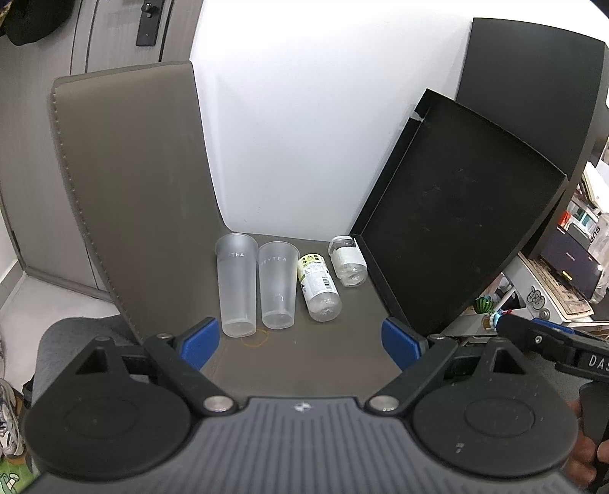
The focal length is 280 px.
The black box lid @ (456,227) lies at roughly 44.4 cm from the camera.
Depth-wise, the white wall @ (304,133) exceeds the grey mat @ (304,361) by 12.9 cm.
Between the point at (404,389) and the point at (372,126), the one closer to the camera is the point at (404,389).
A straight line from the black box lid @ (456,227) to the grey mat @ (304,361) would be 34.4 cm long.
